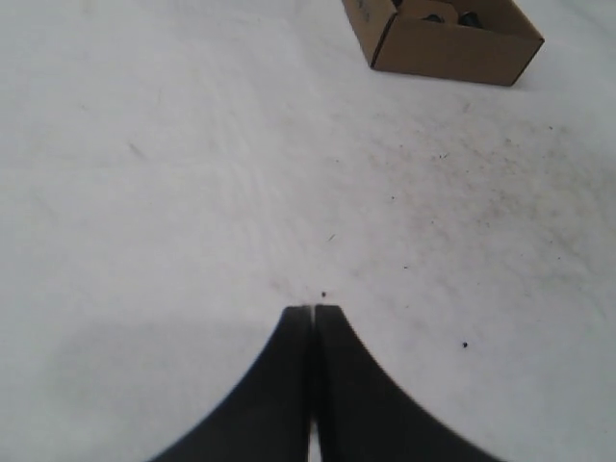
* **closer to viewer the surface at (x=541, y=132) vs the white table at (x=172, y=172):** white table at (x=172, y=172)
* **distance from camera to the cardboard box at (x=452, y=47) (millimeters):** 407
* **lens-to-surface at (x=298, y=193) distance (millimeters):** 291
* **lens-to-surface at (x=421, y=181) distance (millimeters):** 328
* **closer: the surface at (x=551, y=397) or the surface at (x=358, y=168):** surface at (x=551, y=397)
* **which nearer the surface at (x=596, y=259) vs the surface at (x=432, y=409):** surface at (x=432, y=409)
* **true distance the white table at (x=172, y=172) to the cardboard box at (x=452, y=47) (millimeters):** 267
